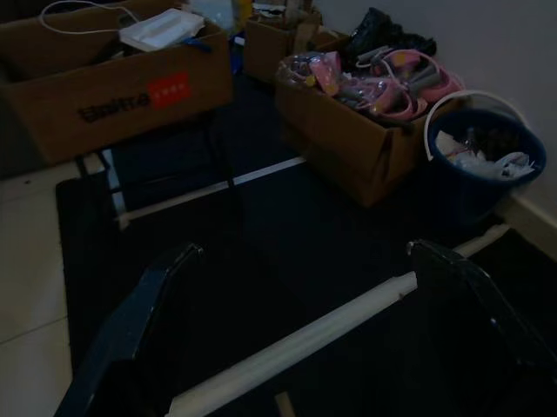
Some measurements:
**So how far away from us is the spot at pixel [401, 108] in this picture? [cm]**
98.6cm

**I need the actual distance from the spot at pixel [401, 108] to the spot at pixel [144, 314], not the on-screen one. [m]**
1.028m

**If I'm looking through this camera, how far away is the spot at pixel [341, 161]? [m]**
1.099m

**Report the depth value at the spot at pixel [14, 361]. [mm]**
852mm

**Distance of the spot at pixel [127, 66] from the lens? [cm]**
69.7cm

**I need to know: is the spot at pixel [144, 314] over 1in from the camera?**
yes

